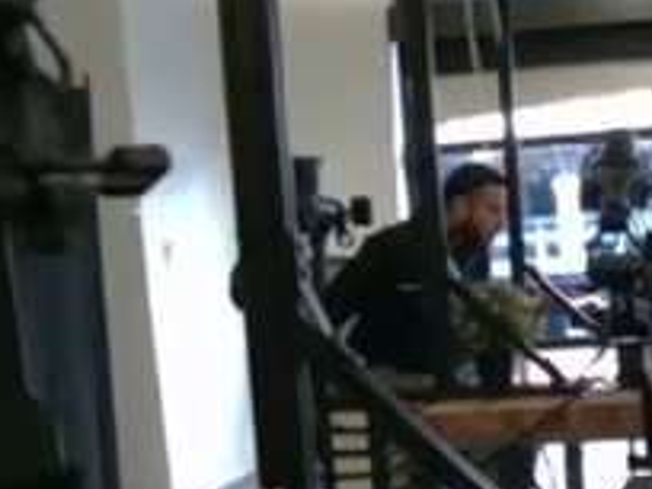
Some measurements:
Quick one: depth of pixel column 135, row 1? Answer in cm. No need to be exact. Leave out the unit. 404
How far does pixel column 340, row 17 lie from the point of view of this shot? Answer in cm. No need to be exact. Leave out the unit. 438
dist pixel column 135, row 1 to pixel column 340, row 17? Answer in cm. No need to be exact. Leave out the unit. 79
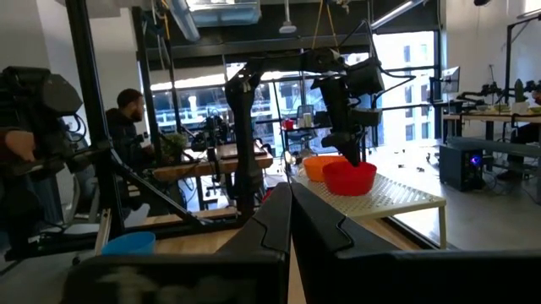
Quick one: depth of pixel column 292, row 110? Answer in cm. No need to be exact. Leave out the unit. 470
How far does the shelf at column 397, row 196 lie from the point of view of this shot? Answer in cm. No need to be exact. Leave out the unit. 54
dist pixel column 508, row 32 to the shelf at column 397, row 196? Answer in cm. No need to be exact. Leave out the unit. 535
